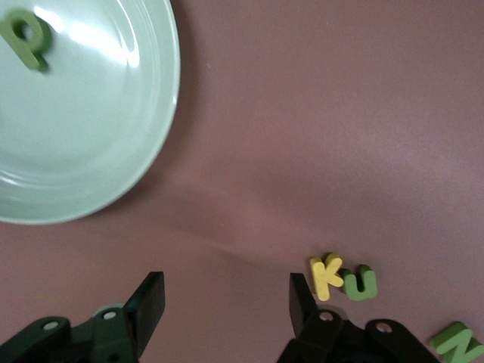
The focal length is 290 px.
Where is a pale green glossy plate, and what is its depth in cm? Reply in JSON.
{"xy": [85, 125], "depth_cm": 19.4}
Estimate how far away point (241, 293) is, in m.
0.23
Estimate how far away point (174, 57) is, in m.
0.17
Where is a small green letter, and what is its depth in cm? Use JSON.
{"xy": [29, 45], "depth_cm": 17.8}
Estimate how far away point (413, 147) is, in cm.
20.5
